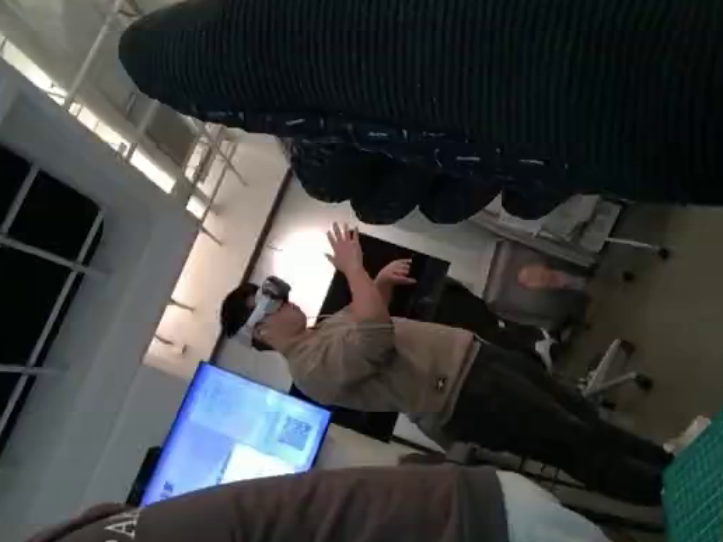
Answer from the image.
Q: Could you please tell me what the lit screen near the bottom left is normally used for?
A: Displaying information or images
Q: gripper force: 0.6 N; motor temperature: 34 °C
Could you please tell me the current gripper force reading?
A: 0.6 N
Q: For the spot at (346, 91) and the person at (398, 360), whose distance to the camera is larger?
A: person at (398, 360)
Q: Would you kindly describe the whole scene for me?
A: The view is tilted sideways and shows an indoor room with a person in a light brown top and dark trousers, wearing a headset and holding both hands up. A lit screen is at the lower left, and part of a dark brown garment with white lettering is at the bottom edge. A dark ribbed object fills the top of the view, and wheeled furniture stands on the floor to the right.
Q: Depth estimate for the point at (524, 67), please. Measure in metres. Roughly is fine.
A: 0.08
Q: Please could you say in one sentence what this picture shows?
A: A sideways view of a room where a person wearing a headset stands with their hands raised, with a lit screen nearby.
